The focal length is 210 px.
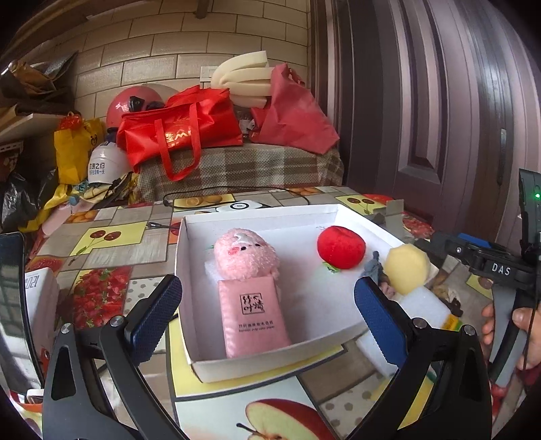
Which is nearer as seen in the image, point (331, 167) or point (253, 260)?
point (253, 260)

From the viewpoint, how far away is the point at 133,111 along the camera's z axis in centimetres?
52.4

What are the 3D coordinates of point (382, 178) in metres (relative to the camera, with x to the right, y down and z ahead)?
(0.494, -0.187, 0.790)

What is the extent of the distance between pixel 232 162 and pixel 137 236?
39.2 centimetres

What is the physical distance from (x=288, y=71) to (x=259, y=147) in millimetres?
303

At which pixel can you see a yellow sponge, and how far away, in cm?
[407,267], 20.5 cm

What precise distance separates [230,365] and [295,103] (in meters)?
0.73

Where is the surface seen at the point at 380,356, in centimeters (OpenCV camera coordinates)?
(9.5, 11.3, 13.0)

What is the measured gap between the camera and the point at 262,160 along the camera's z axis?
0.66 m

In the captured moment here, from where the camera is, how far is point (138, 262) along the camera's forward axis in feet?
0.85

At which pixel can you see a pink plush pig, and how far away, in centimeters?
(244, 254), 18.9 centimeters

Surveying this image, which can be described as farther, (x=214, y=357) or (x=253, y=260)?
(x=253, y=260)

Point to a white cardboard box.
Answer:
[189,270]

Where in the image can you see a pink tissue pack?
(252, 314)

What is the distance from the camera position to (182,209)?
45.6cm

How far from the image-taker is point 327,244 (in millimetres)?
259

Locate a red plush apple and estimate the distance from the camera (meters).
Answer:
(342, 246), 0.247 meters

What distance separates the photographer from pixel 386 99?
66.3cm

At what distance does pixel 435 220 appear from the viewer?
56.6cm

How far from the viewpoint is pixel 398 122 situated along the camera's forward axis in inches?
25.50

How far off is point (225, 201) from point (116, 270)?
1.022ft

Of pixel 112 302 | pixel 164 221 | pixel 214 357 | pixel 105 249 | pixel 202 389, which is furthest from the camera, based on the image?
pixel 164 221
